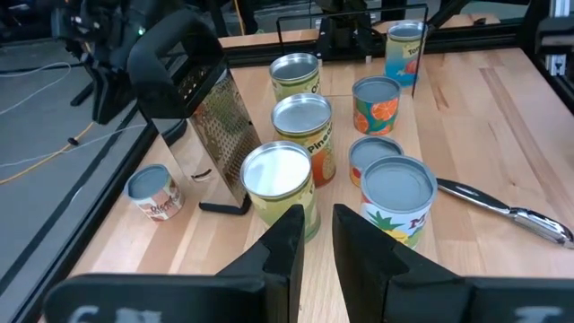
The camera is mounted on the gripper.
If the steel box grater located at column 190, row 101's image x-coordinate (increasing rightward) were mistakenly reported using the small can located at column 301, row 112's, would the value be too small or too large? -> too large
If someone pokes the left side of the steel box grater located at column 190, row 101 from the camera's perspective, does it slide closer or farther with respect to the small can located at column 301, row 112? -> closer
